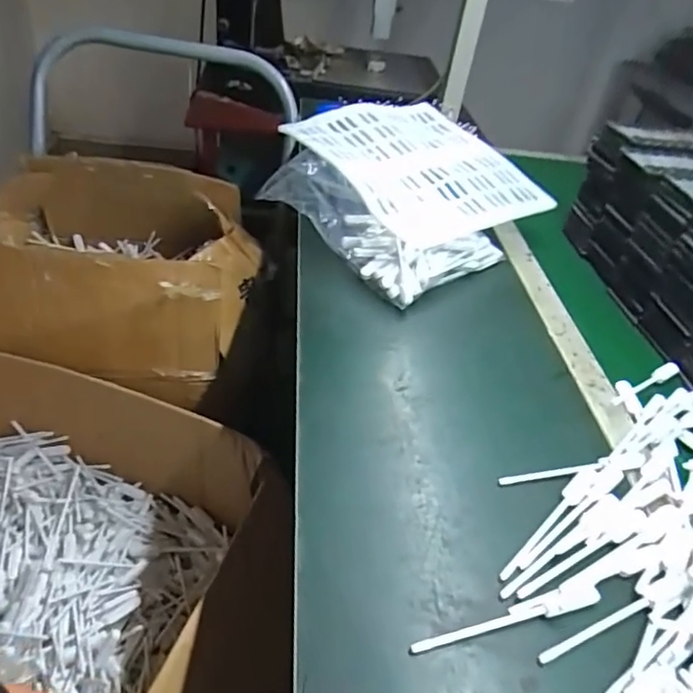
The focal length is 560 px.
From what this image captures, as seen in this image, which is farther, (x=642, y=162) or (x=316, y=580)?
(x=642, y=162)

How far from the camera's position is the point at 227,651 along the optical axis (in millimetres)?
492

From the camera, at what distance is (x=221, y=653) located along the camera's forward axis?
492mm

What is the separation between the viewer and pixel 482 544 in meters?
0.435

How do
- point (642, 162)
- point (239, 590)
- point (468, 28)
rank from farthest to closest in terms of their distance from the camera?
point (468, 28), point (642, 162), point (239, 590)

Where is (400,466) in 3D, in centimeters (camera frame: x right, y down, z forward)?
(4.7, 10.4, 48.4)

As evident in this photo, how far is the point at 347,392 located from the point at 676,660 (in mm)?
324

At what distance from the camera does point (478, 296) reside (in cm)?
69.9

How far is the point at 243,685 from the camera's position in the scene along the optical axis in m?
0.467

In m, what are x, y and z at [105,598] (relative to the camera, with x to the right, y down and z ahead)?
(-0.301, 0.314, 0.697)

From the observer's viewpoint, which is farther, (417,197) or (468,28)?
(468,28)

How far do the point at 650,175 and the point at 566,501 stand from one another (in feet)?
1.425

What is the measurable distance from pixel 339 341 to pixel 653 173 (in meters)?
0.432

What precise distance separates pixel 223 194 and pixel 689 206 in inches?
27.85

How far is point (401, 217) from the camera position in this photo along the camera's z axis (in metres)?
0.701

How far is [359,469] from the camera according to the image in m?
0.479

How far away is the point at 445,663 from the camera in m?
0.366

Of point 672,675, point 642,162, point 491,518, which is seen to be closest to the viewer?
point 672,675

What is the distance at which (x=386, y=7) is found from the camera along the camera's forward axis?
4.065 feet

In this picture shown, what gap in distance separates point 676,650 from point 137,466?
69.1 centimetres

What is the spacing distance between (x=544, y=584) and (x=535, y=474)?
10.2cm

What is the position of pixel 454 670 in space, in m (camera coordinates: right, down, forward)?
(0.070, 0.211, 0.364)

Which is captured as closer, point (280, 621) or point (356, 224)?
point (280, 621)
